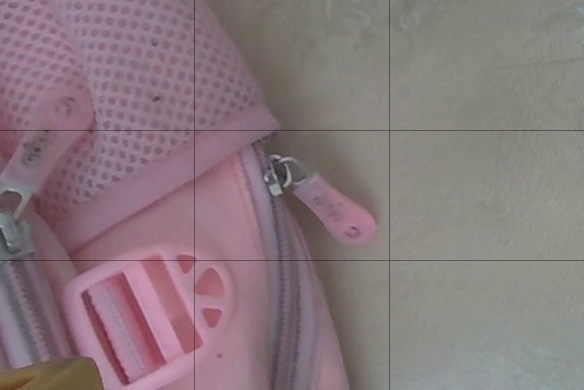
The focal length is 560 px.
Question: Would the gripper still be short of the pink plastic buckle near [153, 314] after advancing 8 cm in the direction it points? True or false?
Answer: False.

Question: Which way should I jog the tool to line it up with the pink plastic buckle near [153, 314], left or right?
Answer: Left.

